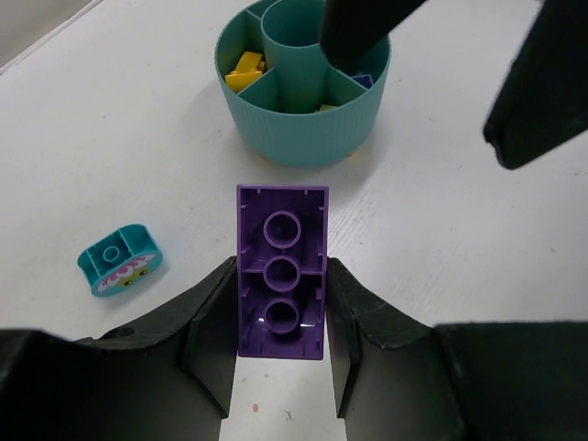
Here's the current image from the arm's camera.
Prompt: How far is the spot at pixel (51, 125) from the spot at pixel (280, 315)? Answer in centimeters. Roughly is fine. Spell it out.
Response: forty-one centimetres

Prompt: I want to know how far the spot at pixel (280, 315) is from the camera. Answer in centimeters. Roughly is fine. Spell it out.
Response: fourteen centimetres

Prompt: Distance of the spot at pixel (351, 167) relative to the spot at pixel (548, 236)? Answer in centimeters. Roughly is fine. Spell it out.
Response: nineteen centimetres

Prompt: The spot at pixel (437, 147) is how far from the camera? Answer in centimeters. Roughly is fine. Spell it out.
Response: thirty-six centimetres

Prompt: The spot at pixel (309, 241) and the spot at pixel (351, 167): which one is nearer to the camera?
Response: the spot at pixel (309, 241)

